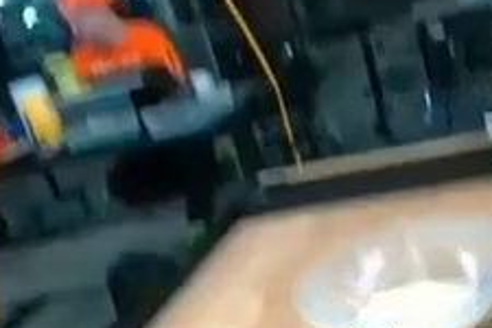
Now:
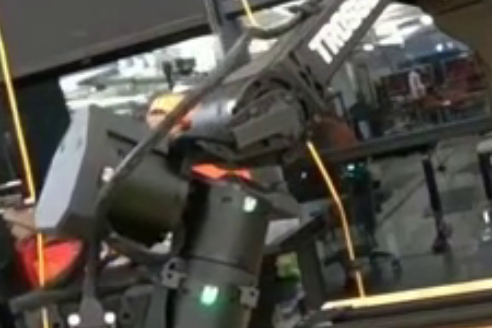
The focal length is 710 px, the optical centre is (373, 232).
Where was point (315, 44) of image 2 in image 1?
moved
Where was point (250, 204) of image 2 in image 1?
moved
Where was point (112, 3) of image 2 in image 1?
out of view
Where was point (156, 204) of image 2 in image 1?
moved
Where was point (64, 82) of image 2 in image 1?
out of view
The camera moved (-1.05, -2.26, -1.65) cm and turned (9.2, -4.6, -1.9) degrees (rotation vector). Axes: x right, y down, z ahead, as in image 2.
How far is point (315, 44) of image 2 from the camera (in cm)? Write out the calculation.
Same point in image 1: it moved, so can't triangulate
Depth by eye ≈ 48.1 cm
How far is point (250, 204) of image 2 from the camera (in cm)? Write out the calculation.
Same point in image 1: it moved, so can't triangulate
Depth by eye ≈ 43.5 cm
